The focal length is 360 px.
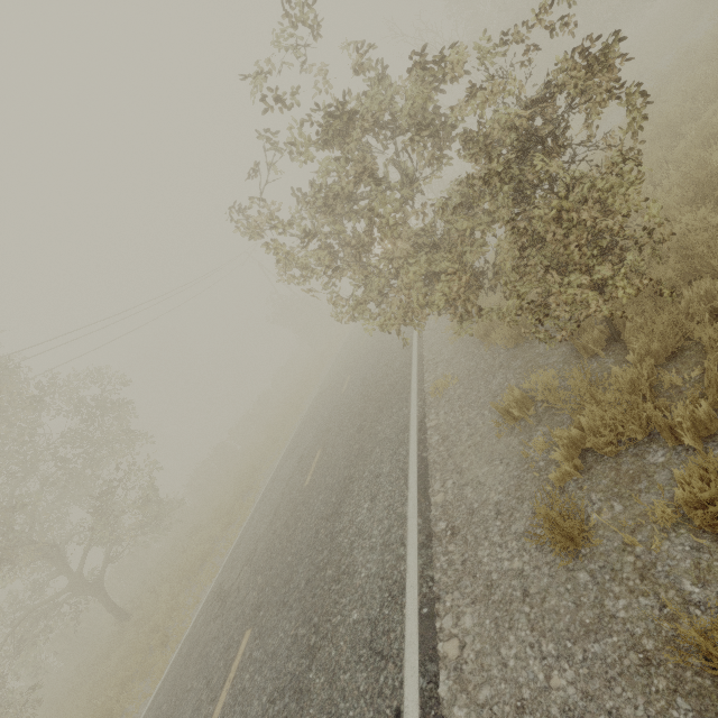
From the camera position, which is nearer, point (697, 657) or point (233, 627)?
point (697, 657)

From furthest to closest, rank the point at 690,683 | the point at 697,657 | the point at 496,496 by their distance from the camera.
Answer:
the point at 496,496 → the point at 690,683 → the point at 697,657

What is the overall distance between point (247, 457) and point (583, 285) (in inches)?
766

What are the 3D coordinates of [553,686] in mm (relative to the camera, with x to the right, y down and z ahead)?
(1471, 2471, 2713)

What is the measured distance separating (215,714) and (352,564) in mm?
2813

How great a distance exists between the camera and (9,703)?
10.4 metres

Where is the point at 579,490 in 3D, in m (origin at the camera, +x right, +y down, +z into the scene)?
(2.28, 1.36, 3.71)

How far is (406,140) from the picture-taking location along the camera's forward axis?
5.21m

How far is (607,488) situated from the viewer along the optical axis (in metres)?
3.51

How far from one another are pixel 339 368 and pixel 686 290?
15166 millimetres

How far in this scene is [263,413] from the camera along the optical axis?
98.5 feet

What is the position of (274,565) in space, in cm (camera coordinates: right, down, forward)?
(-171, 417, 724)

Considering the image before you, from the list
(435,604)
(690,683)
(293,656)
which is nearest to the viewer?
(690,683)

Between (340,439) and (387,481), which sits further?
(340,439)

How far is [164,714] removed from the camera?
6.39 m

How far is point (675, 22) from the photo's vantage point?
55.2 ft

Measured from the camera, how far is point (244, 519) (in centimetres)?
1223

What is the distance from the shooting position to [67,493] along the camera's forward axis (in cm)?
1569

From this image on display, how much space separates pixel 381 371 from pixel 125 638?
12.5m

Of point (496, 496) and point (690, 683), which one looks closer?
point (690, 683)

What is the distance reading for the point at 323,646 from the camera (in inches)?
179

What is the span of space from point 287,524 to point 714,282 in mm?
8516

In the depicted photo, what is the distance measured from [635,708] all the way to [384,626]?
97.5 inches
